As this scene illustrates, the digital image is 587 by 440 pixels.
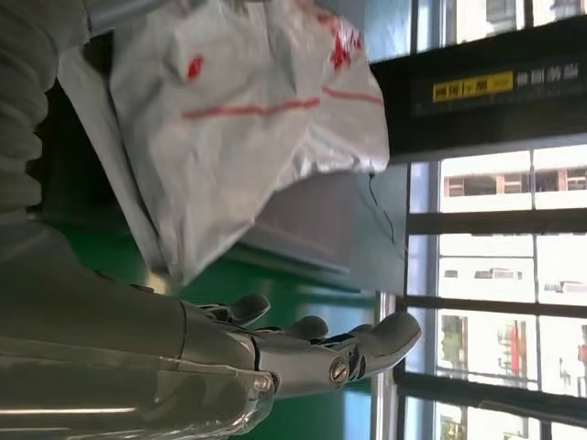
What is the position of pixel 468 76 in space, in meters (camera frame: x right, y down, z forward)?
(0.217, -0.179, 0.481)

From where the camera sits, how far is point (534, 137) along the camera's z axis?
0.431 m

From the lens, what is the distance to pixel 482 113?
1.523 ft

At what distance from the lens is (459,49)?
1.614ft

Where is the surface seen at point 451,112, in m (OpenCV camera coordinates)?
(0.198, -0.135, 0.484)

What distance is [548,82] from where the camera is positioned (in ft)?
1.418

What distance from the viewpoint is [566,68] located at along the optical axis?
42.6 centimetres

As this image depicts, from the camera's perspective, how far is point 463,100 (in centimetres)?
47.9

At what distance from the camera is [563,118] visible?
1.375 ft

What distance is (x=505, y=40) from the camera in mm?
465

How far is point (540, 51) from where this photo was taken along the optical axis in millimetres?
442

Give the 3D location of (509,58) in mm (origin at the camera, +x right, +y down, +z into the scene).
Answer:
(259, -194, 459)
